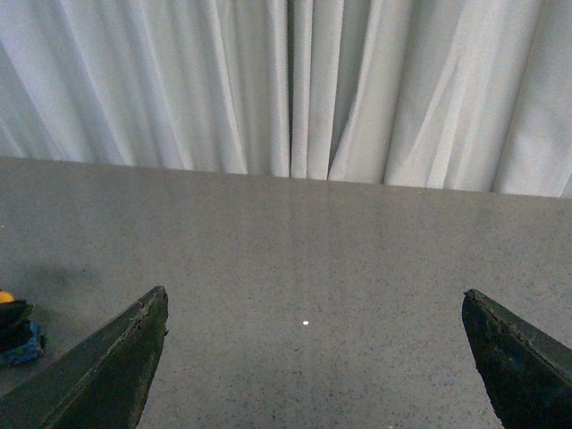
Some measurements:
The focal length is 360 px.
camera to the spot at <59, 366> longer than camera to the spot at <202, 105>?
no

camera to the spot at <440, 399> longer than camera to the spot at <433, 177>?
no

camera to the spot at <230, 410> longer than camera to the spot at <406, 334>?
no

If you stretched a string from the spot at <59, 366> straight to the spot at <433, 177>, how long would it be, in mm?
roughly 643 mm

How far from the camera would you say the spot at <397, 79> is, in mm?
roughly 562 mm

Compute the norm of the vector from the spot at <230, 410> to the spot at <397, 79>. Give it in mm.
roughly 516 mm

